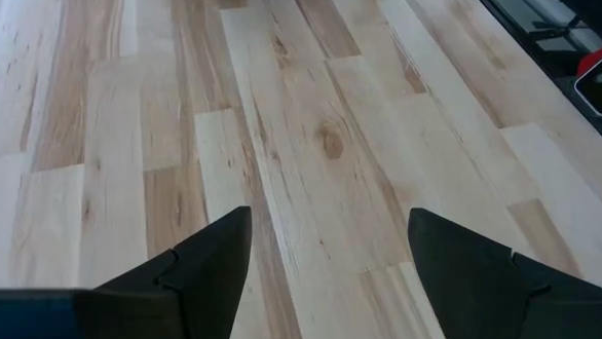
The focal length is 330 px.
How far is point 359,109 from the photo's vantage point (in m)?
0.306

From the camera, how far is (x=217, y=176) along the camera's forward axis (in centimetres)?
26.0

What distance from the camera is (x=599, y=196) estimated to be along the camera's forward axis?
0.272m

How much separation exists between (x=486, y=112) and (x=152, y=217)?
12.03 inches

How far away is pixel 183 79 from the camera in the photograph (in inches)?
12.23

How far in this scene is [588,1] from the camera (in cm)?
179.7

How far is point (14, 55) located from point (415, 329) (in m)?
0.416

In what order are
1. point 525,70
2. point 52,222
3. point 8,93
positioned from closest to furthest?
1. point 52,222
2. point 8,93
3. point 525,70

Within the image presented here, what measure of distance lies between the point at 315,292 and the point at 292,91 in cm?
18.0

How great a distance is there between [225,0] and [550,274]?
402 mm

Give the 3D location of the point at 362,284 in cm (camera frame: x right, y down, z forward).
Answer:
(4.1, 7.7, 22.4)

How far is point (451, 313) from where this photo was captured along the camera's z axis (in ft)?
0.270

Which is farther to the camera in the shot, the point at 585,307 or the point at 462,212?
the point at 462,212

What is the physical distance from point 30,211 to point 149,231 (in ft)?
0.288

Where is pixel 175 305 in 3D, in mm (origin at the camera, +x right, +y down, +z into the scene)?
(-23, 25, 60)

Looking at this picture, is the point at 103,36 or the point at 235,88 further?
the point at 103,36

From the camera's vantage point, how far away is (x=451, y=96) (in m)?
0.322

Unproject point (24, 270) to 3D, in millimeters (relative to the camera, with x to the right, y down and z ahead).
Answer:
(-180, 66, 214)

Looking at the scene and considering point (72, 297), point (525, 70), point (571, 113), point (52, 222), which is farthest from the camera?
point (525, 70)

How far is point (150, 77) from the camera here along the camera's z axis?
0.309 meters

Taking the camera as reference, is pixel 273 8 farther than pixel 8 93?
Yes

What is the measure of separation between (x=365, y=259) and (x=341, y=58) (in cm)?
20.7

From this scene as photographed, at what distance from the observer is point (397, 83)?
32.5 cm
